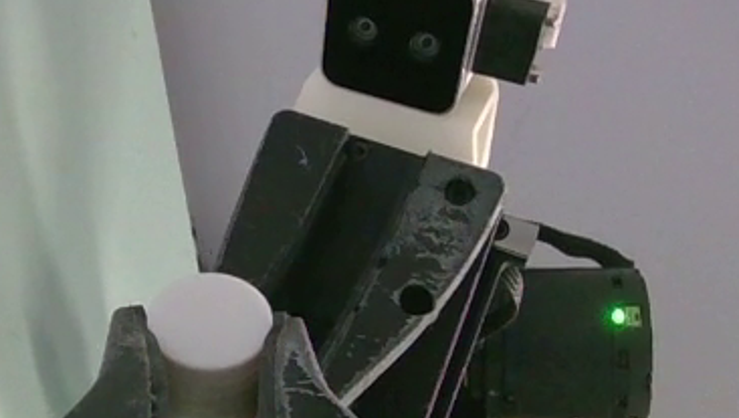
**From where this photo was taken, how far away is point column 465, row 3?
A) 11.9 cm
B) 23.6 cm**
B) 23.6 cm

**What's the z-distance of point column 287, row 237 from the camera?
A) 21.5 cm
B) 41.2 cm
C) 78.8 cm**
A) 21.5 cm

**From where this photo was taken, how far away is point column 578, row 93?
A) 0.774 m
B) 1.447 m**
A) 0.774 m

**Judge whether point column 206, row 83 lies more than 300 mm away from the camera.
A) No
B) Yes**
B) Yes

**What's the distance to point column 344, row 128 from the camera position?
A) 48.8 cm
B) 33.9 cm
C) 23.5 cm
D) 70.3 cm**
C) 23.5 cm

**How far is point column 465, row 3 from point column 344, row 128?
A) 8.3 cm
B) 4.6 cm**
B) 4.6 cm

